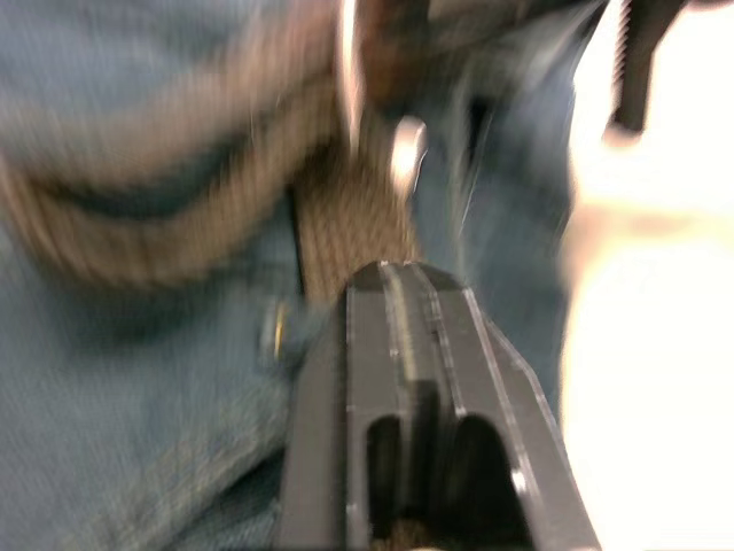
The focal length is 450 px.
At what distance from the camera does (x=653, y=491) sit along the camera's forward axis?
0.12 meters

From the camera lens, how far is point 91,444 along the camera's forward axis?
0.269 feet

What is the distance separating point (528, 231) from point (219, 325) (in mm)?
106

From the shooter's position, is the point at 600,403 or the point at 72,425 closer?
the point at 72,425

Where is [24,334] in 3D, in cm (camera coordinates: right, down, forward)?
(-6.6, 1.2, 8.7)

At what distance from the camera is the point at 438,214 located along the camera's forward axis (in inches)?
5.23

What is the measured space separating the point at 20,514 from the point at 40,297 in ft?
0.13

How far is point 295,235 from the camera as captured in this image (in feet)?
0.38

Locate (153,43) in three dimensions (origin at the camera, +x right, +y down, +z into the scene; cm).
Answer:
(-5.7, -6.1, 12.0)

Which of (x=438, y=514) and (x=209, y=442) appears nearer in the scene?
(x=438, y=514)

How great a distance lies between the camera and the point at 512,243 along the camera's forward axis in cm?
14.7

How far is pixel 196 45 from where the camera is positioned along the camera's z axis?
120mm

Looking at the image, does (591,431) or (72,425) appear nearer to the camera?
(72,425)

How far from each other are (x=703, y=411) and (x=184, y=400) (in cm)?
15.2

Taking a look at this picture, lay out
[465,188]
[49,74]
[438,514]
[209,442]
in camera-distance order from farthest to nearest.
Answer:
[465,188] → [49,74] → [209,442] → [438,514]

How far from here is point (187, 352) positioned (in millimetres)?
93

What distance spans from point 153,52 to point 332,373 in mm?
106

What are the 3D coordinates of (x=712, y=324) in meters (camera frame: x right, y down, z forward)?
(0.124, 0.018, 0.159)

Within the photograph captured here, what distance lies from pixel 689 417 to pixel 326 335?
0.438ft

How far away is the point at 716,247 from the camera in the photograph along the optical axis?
0.18 meters

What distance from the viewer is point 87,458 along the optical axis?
0.265 feet

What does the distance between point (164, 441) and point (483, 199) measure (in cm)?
11.3

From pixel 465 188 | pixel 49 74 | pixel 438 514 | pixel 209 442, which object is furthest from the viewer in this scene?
pixel 465 188
